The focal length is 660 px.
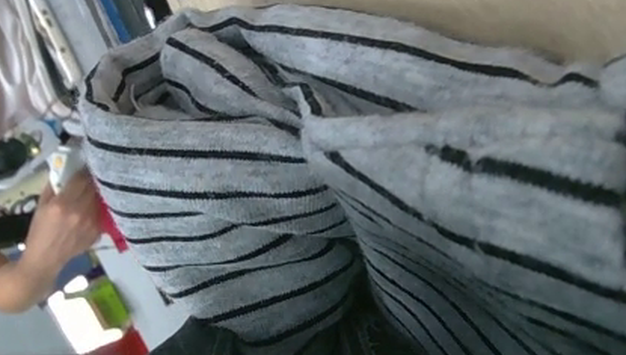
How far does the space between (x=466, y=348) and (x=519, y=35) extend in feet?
0.136

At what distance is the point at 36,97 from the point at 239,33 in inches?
39.67

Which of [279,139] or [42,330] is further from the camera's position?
[42,330]

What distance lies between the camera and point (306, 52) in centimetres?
9.8

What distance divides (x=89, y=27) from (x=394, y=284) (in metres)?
0.297

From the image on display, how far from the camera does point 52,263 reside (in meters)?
1.055

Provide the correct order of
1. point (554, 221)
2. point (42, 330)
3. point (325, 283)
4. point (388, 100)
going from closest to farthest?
point (554, 221), point (388, 100), point (325, 283), point (42, 330)

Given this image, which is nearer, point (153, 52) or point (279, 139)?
point (279, 139)

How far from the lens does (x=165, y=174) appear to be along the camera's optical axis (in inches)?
3.93

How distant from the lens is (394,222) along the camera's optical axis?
77 millimetres

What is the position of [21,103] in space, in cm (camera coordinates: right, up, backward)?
(-46.1, 11.8, -102.4)

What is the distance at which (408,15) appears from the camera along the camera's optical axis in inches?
3.32

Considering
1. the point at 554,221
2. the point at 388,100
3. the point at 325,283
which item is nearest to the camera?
the point at 554,221

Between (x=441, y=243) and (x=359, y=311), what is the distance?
0.050 m

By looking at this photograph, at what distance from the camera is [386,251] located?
9.2 centimetres

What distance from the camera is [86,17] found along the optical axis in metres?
0.337

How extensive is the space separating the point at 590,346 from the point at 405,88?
0.036m

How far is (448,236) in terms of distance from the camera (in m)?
0.068

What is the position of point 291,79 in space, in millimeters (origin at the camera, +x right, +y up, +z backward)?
(-3, 16, -104)

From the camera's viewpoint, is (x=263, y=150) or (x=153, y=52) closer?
(x=263, y=150)

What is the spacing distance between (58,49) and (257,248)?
1.659 ft

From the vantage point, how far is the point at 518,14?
6.5cm

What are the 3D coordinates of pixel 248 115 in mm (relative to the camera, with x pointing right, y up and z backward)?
(-10, 10, -102)
